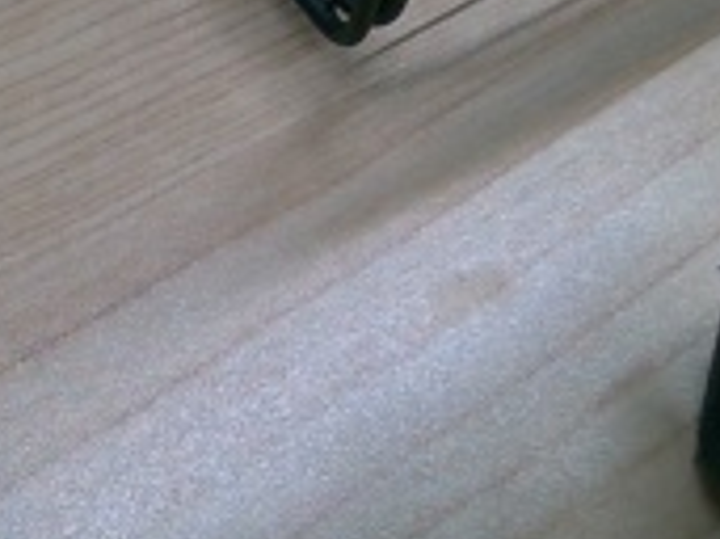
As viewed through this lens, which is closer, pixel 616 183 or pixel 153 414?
pixel 153 414

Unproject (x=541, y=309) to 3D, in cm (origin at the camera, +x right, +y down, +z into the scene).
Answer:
(2.0, 0.4, 11.2)

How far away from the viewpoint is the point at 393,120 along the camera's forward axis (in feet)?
0.392

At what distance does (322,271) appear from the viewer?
0.357 ft

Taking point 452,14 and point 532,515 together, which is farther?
point 452,14

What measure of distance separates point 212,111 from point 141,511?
50mm

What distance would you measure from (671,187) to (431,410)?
0.141 ft

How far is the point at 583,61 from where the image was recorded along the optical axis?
0.128 m

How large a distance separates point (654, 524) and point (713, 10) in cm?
7.2

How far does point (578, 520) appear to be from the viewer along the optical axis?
0.103 m

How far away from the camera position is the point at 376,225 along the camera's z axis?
11.3cm

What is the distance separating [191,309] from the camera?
4.09 inches

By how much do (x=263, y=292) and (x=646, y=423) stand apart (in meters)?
0.044

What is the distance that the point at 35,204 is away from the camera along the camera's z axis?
106 mm

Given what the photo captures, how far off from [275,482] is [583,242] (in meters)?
0.047

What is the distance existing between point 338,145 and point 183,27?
0.088 ft

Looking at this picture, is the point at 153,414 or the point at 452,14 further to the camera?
the point at 452,14

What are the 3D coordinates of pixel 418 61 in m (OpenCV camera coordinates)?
(0.007, -0.028, 0.124)

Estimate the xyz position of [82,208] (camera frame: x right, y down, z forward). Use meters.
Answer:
(-0.033, -0.007, 0.107)

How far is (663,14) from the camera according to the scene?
0.134 meters

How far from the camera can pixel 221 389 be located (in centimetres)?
10.1
